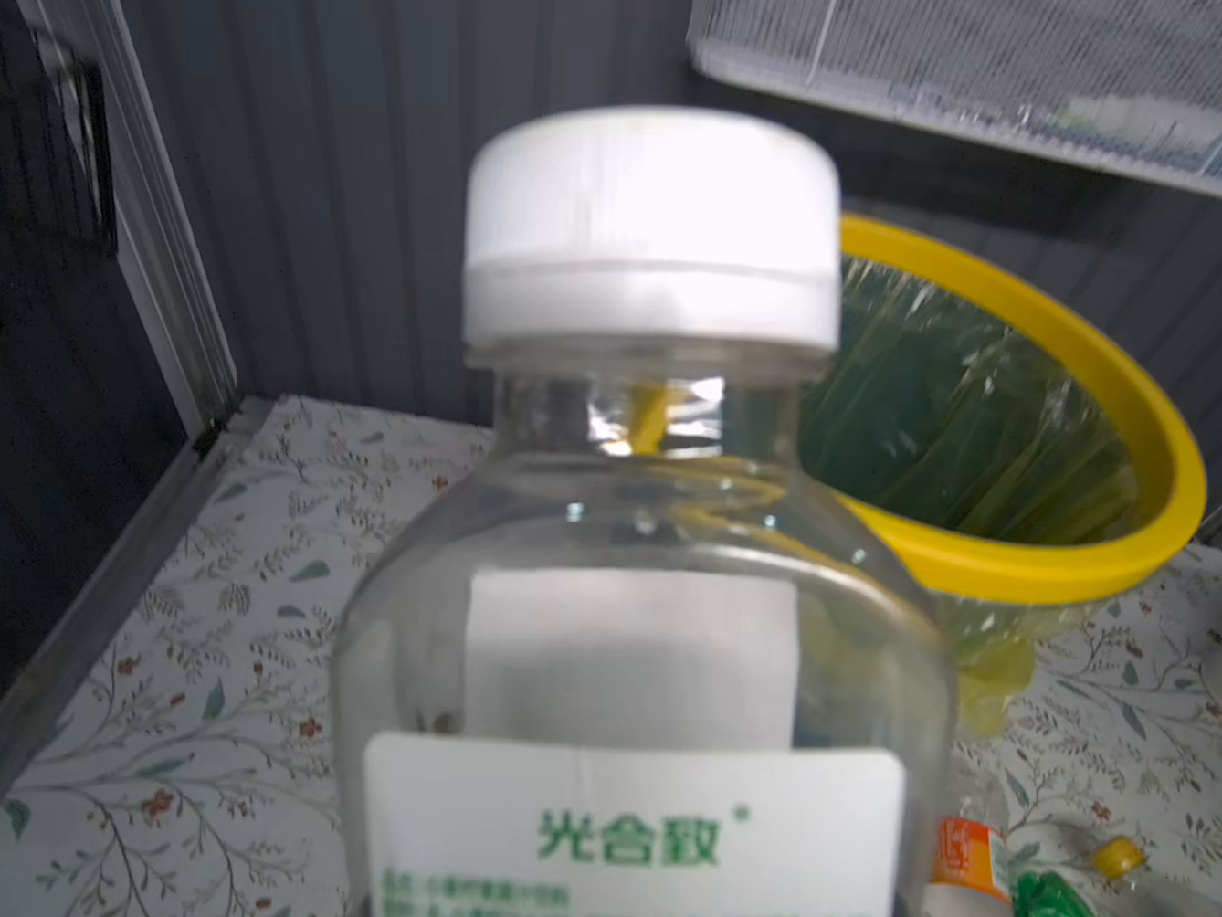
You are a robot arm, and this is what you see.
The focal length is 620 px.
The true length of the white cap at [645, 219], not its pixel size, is 0.040 m.
